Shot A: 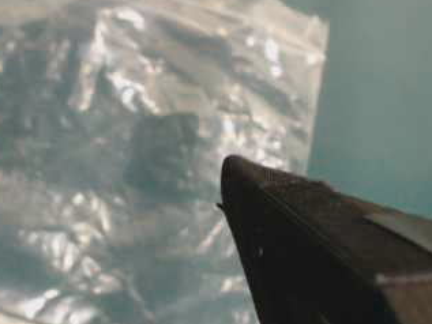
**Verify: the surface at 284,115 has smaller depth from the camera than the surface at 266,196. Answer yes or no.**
No.

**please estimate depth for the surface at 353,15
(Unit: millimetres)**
425 mm.

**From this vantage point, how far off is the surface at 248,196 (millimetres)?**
138 mm.

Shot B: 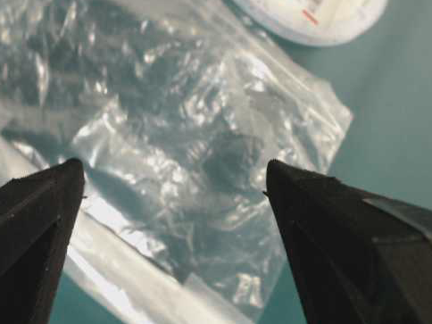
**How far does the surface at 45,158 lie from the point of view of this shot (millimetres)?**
288 mm.

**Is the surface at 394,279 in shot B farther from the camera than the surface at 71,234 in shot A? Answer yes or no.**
No.

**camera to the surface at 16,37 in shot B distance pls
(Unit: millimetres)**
294 mm.

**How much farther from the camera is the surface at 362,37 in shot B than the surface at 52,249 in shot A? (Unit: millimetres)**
121 mm.

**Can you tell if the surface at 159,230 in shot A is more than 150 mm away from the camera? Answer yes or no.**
Yes.

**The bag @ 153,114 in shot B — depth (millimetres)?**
325 mm.

